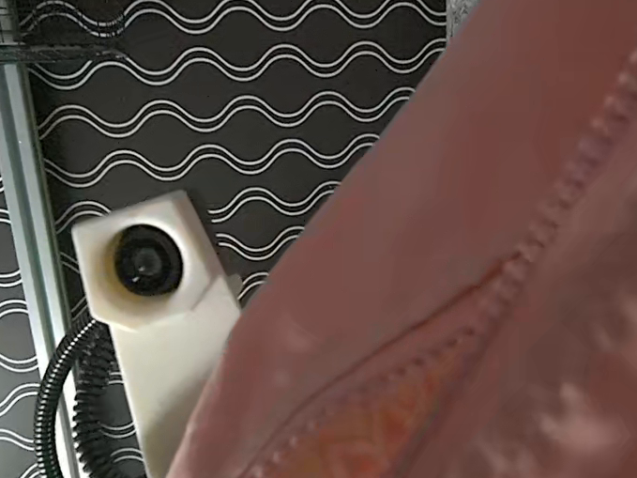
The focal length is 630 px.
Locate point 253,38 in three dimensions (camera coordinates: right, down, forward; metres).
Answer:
(-0.060, -0.174, 0.614)

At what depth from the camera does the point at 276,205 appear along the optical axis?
0.65 metres

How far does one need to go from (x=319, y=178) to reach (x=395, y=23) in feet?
0.52

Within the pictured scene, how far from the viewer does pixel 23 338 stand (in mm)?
622

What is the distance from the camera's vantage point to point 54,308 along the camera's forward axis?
595mm

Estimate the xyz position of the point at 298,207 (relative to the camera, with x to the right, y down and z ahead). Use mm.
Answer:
(-20, -28, 649)

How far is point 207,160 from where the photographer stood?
2.055ft

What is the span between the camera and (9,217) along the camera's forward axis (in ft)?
1.89

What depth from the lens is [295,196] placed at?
25.45 inches

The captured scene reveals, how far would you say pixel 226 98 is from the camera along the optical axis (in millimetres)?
620

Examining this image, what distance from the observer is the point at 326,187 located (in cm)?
65.0

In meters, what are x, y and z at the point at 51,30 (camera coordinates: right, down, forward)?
(-0.233, -0.168, 0.584)

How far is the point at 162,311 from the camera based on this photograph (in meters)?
0.18
